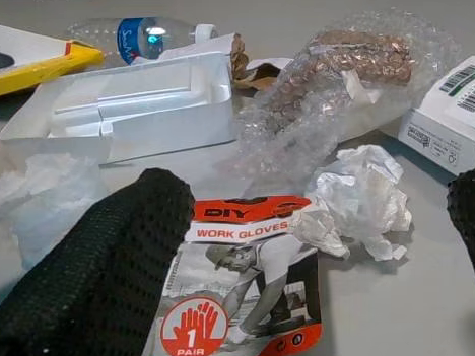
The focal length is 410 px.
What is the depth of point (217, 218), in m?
0.200
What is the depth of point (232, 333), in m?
0.154
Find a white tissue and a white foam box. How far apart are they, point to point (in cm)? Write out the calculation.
White tissue: pixel (355, 194), depth ≈ 17.9 cm
White foam box: pixel (116, 115), depth ≈ 28.0 cm
Offset in the image plane ≈ 15.5 cm
Depth offset = 28.0 - 17.9 = 10.1 cm
Straight-line distance = sqrt(offset in the image plane^2 + depth offset^2) = sqrt(15.5^2 + 10.1^2) = 18.5 cm
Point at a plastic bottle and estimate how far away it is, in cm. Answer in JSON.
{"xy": [129, 39], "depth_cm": 39.1}
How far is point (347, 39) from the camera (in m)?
0.230
